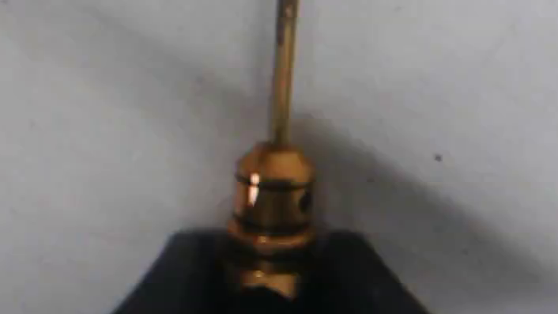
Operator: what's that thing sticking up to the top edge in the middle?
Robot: a thin gold-coloured metal rod
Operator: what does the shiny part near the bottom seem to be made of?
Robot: metal, maybe brass or copper
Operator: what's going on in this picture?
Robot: a shiny gold-coloured tool with a thin shaft is held at the bottom of the view by something dark, over a plain whitish surface.
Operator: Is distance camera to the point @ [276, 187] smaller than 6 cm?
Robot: no
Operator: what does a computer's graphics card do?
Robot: it does the work of drawing images and video so they can be shown on a screen.
